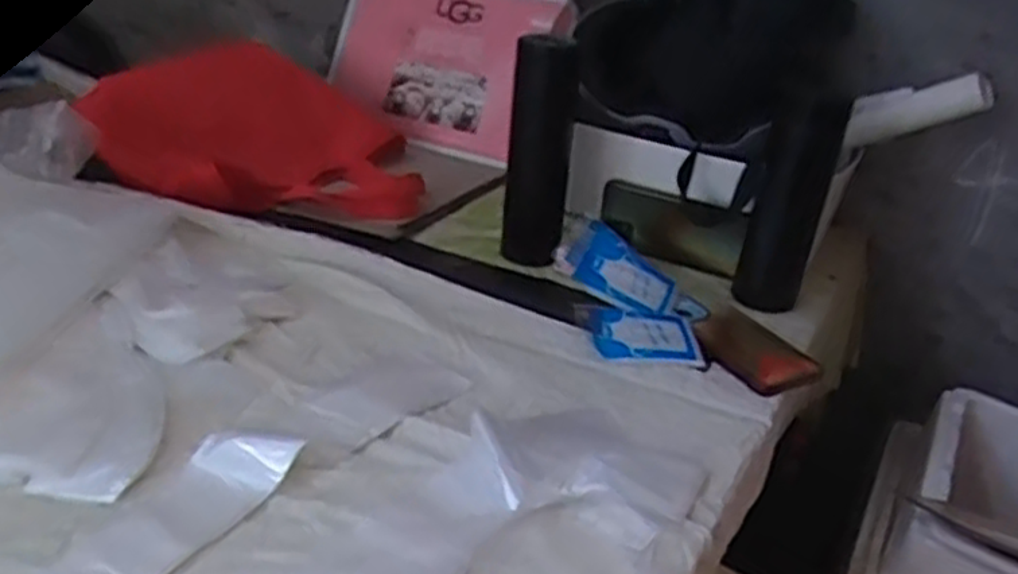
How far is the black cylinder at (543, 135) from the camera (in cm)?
86.5
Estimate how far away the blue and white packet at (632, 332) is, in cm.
77.2
